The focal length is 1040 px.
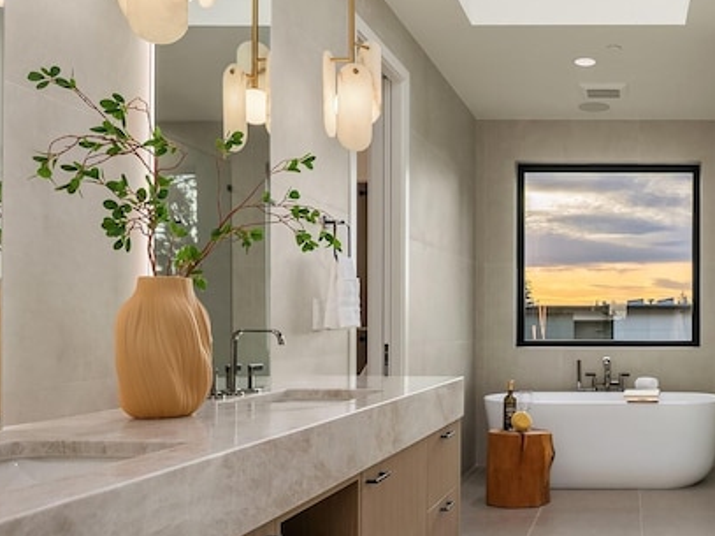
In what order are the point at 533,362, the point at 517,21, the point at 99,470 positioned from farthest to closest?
the point at 533,362, the point at 517,21, the point at 99,470

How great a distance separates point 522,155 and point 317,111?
3.91 m

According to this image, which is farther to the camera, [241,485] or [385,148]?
[385,148]

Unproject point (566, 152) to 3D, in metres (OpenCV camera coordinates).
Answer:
(1.52, -0.84, 7.50)

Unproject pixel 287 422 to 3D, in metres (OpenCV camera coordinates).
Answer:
(-0.15, 0.33, 2.26)

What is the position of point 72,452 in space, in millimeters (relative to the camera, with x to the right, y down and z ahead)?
(-518, 336, 1926)

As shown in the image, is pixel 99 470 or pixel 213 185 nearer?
pixel 99 470

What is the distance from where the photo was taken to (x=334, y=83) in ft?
12.0

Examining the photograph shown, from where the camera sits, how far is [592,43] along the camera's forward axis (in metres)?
5.36

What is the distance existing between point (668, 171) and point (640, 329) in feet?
3.85

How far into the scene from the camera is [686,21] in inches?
193

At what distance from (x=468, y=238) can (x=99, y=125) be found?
488 centimetres

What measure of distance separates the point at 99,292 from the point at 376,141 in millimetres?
2893

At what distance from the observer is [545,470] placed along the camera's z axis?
5.83 metres

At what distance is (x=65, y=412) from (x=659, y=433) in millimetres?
4686

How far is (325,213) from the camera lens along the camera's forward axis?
3.96 m

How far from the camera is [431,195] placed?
5.83m

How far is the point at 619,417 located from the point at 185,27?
467 cm

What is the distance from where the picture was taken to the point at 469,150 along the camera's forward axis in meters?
7.29

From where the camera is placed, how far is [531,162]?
24.8ft

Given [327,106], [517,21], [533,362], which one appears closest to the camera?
[327,106]

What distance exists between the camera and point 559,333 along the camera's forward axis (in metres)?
7.54
